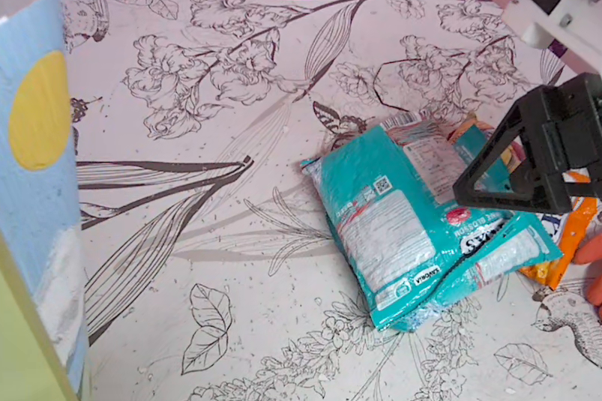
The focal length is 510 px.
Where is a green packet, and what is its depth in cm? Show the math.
Location: (426, 250)
Opposite edges: (384, 122), (469, 293)
Apparent span = √((469 - 384)² + (293 - 122)²) = 191 px
Physical span ≈ 15.2 cm
Distance from the camera = focal length × physical span / apparent span = 510 × 15.2 / 191 = 40.6 cm
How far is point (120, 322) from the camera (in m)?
0.353
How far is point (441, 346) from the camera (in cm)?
40.4
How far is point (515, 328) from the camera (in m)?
0.429
